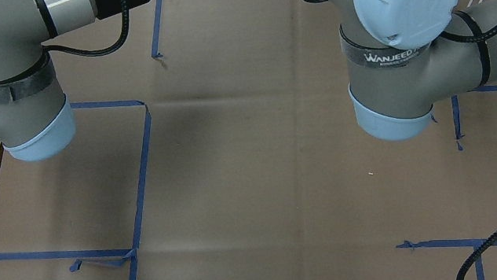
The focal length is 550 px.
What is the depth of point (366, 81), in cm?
48.1
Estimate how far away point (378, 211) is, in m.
0.800
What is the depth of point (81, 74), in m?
0.922
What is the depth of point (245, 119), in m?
0.872
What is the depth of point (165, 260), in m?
0.789
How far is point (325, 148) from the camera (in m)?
0.842
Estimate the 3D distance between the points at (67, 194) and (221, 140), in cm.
24.6
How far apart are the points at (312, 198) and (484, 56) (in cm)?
39.9
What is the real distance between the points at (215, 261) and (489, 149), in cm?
44.1
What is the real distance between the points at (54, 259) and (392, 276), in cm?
48.6
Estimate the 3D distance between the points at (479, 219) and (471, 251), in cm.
4.7
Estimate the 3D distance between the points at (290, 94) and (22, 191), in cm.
44.2
